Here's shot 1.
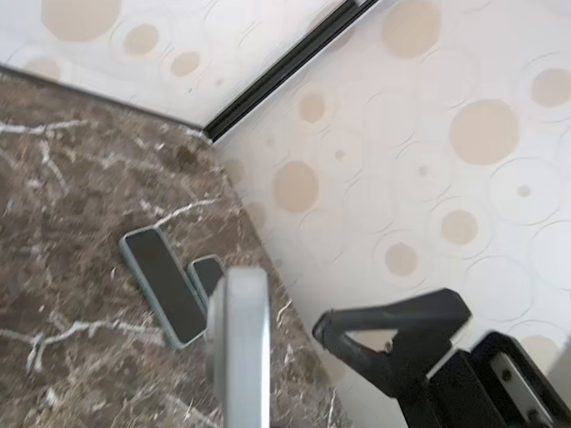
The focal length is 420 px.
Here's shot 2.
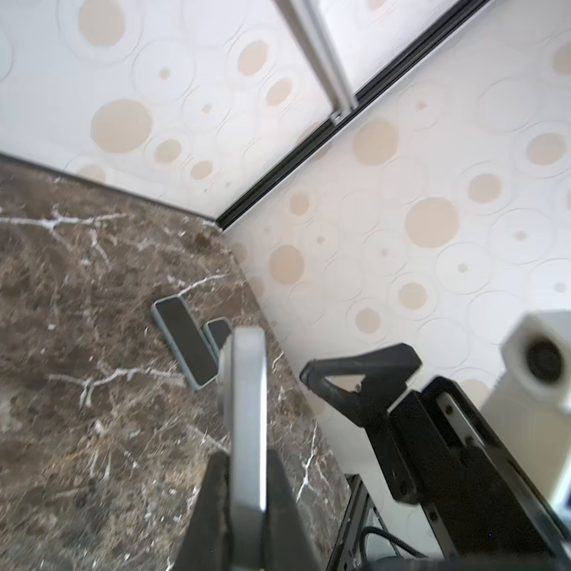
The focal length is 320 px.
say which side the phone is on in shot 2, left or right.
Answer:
left
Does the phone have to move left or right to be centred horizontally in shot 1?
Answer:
right
